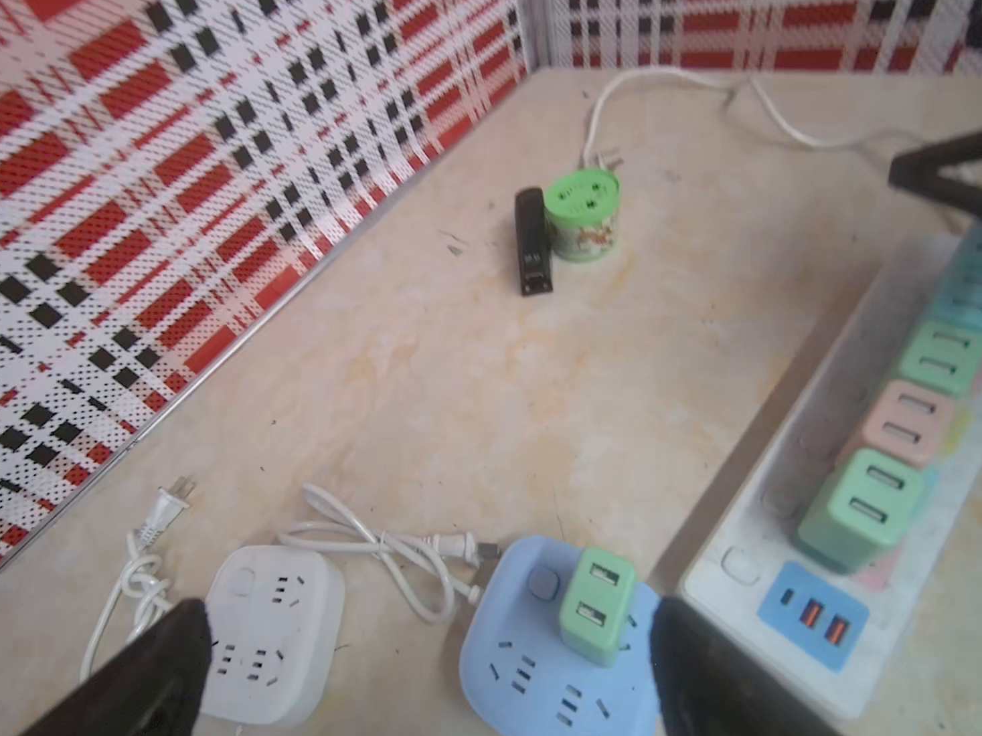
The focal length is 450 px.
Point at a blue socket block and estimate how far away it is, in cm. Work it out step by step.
Location: (810, 611)
Endpoints: (796, 644), (832, 586)
Size in the image = √((832 − 796)² + (644 − 586)²) = 68 px
Physical size ≈ 3.3 cm
Depth = focal length × physical size ÷ size in the image = 450 × 3.3 ÷ 68 = 21.8 cm
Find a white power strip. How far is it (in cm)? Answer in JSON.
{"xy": [274, 600], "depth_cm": 30.9}
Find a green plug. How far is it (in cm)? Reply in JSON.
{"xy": [600, 592], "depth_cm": 20.9}
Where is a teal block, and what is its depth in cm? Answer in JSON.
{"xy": [855, 525], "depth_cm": 19.3}
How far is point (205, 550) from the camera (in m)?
0.388
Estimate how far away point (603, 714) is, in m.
0.220
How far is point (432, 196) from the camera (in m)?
0.600
